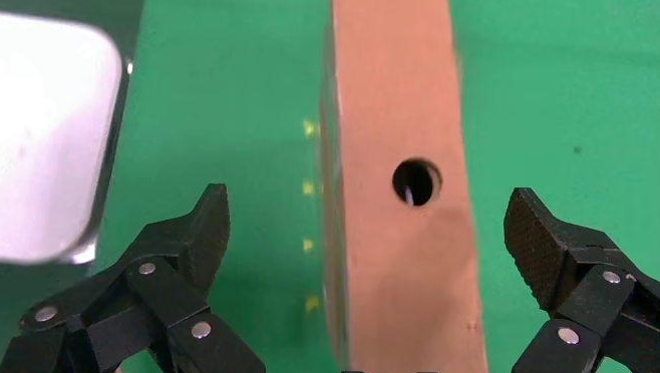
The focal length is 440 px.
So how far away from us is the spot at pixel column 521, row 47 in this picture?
The depth is 0.451 meters.
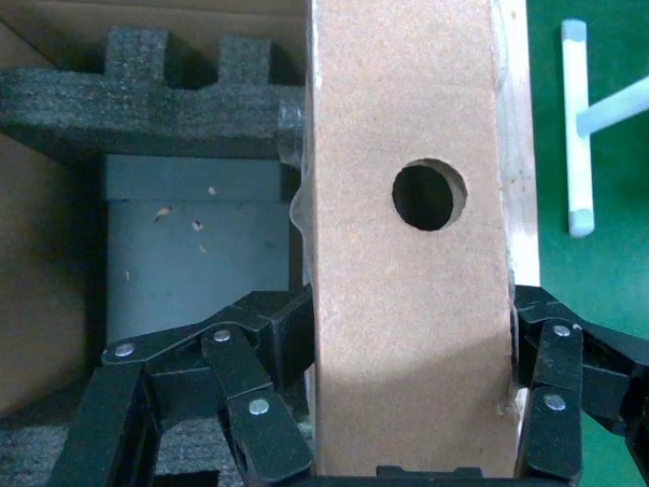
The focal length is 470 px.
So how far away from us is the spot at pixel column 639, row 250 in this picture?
The depth is 1.139 meters.
